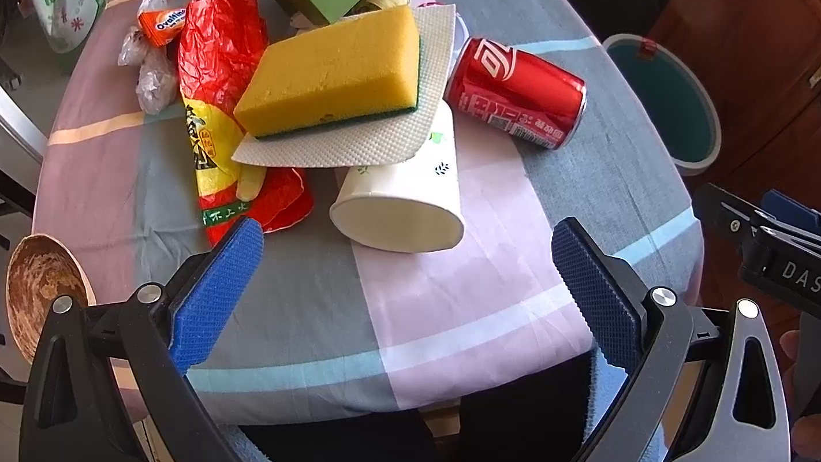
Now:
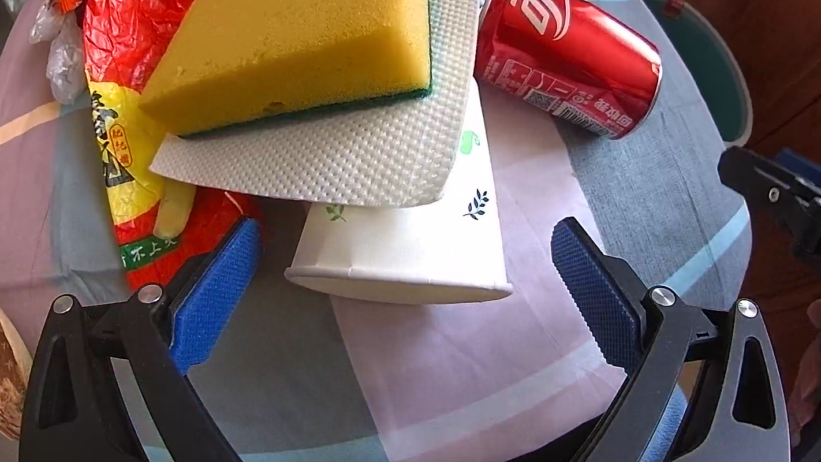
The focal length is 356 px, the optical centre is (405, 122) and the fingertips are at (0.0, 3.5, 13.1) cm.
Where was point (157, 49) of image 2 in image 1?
[233, 80]
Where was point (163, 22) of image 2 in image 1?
[237, 62]
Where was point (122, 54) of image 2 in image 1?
[207, 82]
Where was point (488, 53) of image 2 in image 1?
[460, 91]
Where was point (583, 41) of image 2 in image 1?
[525, 80]
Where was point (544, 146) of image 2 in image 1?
[504, 155]
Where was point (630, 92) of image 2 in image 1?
[559, 113]
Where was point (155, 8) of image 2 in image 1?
[231, 51]
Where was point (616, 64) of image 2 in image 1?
[549, 95]
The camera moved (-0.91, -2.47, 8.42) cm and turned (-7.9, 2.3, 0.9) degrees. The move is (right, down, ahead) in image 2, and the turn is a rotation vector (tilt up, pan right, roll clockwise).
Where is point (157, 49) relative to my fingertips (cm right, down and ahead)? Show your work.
Same point in image 1: (233, 80)
Lens distortion: too large to triangulate
Depth ≈ 15.7 cm
Right of the camera ≈ -13.5 cm
Down from the camera ≈ -4.0 cm
From the fingertips = (right, down, depth) − fingertips = (-13.5, -4.0, 15.7) − (0.0, 3.5, 13.1) = (-13.5, -7.5, 2.6) cm
Between the fingers? no
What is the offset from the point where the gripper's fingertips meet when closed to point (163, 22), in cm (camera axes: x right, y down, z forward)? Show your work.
Same point in image 1: (237, 62)
Lens distortion: too large to triangulate
Depth ≈ 16.0 cm
Right of the camera ≈ -13.5 cm
Down from the camera ≈ -5.6 cm
From the fingertips = (right, down, depth) − fingertips = (-13.5, -5.6, 16.0) − (0.0, 3.5, 13.1) = (-13.5, -9.1, 2.9) cm
Between the fingers? no
